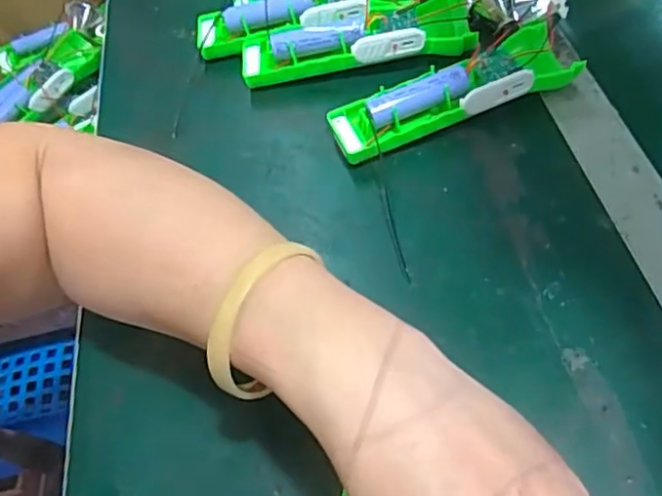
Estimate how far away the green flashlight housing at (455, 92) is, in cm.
41.6
